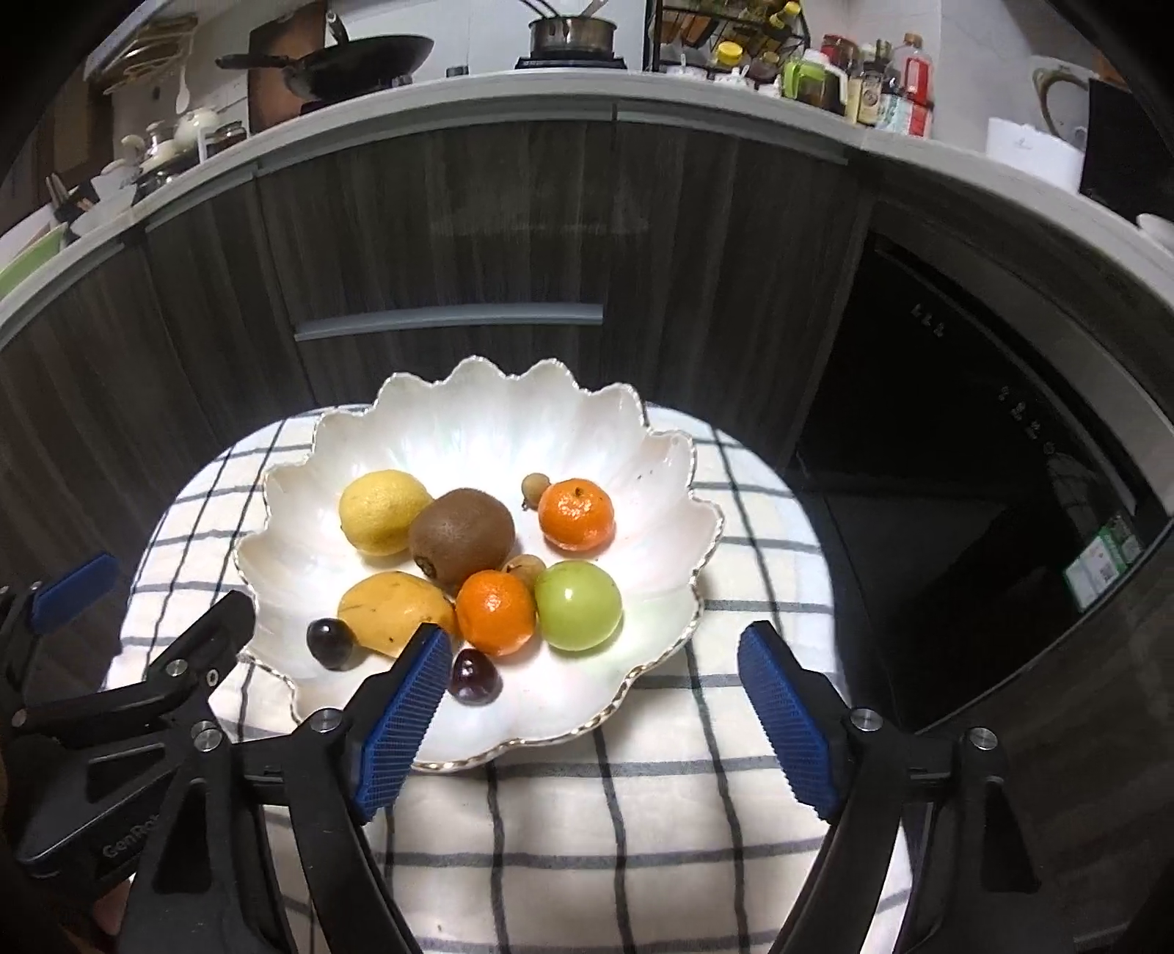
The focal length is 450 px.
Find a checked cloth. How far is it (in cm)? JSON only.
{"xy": [662, 833], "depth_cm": 18.5}
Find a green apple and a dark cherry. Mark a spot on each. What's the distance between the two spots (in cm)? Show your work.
Green apple: at (577, 597), depth ≈ 22.5 cm
Dark cherry: at (475, 680), depth ≈ 21.5 cm
Gap across the image ≈ 6.8 cm
Depth gap = 22.5 − 21.5 = 1.0 cm
Distance = √(gap across the image² + depth gap²) = √(6.8² + 1.0²) = 6.9 cm
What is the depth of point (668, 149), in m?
0.488
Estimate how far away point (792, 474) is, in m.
0.868
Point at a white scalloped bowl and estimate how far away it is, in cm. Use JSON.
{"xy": [478, 428], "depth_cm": 34.2}
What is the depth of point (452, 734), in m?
0.198
